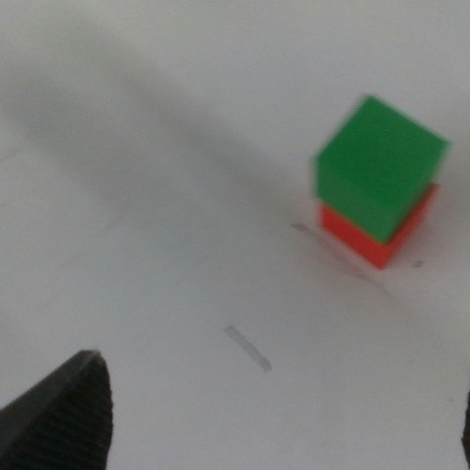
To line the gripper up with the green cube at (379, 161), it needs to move 0.057 metres to the right.
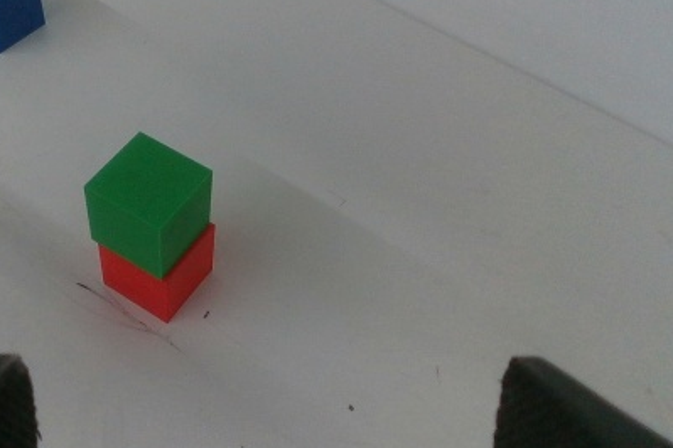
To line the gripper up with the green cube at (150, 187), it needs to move 0.049 metres to the left.
